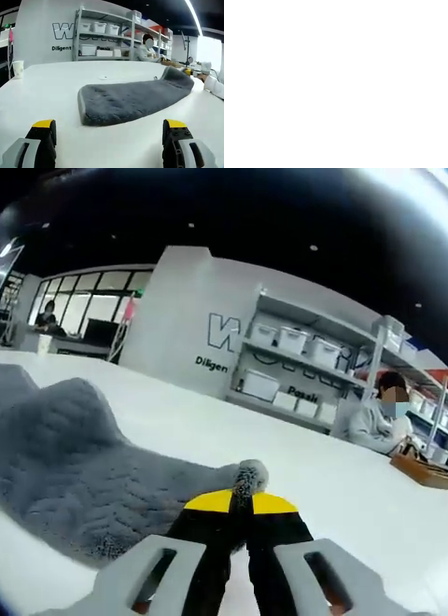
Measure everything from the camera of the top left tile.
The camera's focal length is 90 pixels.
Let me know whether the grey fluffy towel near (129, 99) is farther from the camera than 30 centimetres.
No.
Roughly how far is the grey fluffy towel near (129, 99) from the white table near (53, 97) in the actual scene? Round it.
19 centimetres.
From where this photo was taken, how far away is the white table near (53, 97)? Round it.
21 centimetres.
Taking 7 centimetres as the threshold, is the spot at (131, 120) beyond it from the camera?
Yes.
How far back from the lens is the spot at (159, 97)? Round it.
24 centimetres.
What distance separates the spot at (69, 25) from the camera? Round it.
198 centimetres.
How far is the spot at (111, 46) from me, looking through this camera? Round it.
287 centimetres.
